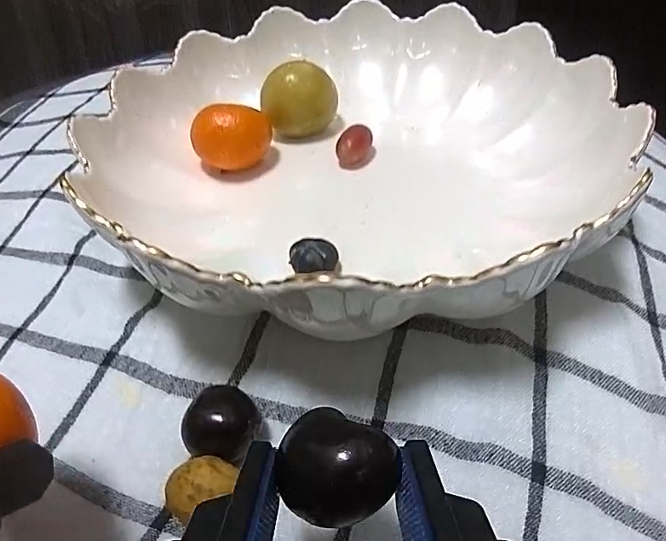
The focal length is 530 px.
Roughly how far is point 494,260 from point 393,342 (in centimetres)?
6.0

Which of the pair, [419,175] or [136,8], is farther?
[136,8]

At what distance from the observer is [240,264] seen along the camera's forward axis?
0.777 ft

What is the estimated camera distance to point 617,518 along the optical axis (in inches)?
5.56

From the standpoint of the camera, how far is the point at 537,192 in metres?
0.257

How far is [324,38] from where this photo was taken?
345 millimetres

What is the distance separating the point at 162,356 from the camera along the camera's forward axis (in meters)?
0.211

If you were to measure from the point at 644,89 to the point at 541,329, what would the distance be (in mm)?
432

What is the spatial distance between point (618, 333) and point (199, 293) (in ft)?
0.555

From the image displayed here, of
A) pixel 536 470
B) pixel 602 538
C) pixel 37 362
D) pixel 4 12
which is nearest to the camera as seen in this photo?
pixel 602 538

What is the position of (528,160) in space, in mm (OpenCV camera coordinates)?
(109, -63, 277)

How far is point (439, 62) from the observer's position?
0.330m

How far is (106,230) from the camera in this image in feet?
0.604

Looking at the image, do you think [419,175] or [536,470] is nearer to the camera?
[536,470]

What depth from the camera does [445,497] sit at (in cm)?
9.4

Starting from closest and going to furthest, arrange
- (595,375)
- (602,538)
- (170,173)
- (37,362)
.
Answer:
(602,538), (595,375), (37,362), (170,173)

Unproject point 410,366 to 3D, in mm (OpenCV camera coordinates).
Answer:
(30, 37, 200)

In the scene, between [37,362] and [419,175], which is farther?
[419,175]

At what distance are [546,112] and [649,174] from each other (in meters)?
0.126

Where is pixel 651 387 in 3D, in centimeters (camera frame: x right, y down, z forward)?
(12.6, 4.3, 17.6)

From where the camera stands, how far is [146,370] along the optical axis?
206 millimetres

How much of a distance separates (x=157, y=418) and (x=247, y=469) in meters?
0.097

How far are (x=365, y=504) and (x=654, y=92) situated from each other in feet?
1.795
